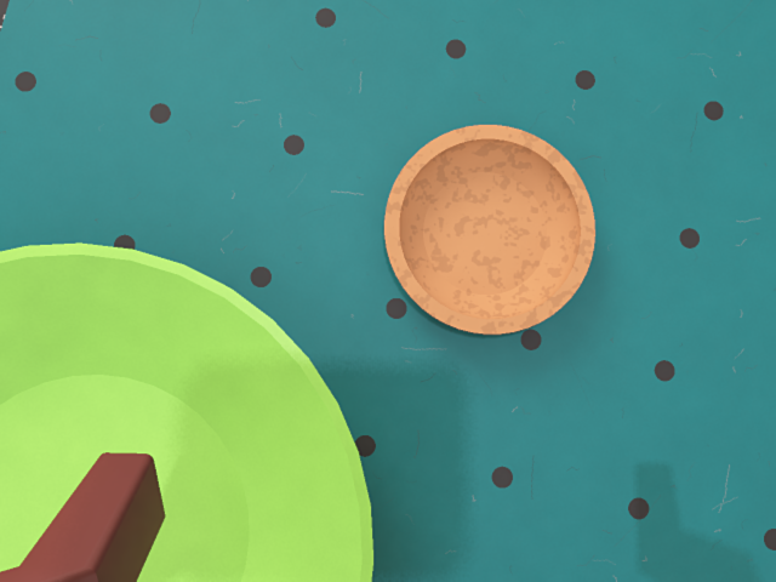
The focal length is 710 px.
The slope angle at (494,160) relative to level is 35 deg.
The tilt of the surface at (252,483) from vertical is 64 deg.
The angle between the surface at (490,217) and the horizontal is 0 deg.
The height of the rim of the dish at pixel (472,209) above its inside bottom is 0.008 meters.
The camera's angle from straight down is 6 deg.
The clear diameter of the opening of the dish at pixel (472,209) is 0.054 meters.
